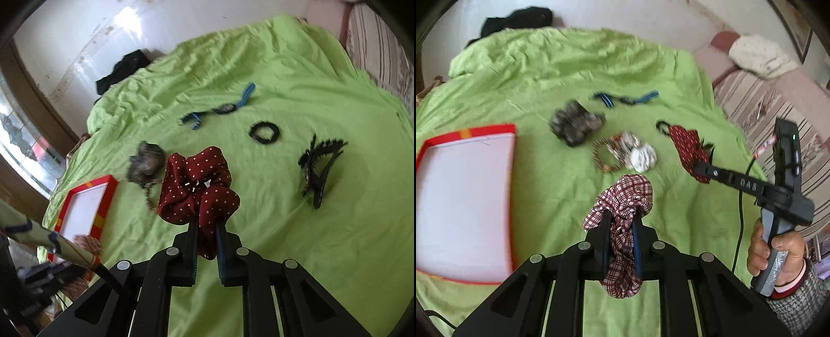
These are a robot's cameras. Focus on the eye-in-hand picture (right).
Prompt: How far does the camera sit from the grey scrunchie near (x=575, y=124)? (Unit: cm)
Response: About 25.1 centimeters.

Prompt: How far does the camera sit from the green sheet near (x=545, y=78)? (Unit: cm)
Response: About 39.6 centimeters.

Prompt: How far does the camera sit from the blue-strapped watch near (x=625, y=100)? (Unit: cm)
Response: About 44.2 centimeters.

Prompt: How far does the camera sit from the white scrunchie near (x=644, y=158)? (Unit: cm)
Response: About 28.5 centimeters.

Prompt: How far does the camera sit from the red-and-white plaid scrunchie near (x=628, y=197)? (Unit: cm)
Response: About 12.0 centimeters.

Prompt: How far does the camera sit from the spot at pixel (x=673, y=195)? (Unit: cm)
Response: About 27.8 centimeters.

